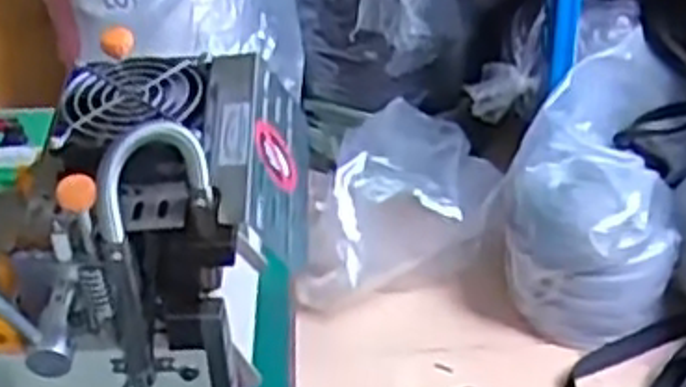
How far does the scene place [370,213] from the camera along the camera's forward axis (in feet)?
5.706

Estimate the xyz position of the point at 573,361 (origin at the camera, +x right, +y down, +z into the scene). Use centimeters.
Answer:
(38.2, 27.8, 174.5)

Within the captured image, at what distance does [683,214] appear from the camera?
1.739m

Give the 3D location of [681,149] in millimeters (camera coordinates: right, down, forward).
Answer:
(577, -74, 1792)

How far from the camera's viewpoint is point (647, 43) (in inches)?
69.26

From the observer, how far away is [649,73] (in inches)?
69.36

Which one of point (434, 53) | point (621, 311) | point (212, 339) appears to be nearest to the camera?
point (212, 339)

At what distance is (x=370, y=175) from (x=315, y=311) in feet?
0.821

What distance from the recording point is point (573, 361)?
1.745 metres

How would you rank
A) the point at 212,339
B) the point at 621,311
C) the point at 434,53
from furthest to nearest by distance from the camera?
the point at 434,53
the point at 621,311
the point at 212,339

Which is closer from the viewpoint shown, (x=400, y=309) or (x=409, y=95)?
(x=400, y=309)

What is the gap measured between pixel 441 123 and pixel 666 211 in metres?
0.467

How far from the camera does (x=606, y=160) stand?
1702mm

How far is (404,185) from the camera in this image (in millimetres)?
1755

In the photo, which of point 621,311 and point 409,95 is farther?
point 409,95

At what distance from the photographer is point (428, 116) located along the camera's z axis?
1.981 meters

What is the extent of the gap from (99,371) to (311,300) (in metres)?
1.185

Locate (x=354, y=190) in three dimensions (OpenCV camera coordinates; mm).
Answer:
(18, -5, 1739)

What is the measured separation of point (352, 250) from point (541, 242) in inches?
12.16

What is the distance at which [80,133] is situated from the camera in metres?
0.550

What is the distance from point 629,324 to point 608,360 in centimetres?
8.9

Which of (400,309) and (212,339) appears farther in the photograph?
(400,309)

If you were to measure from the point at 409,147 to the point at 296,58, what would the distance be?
290mm
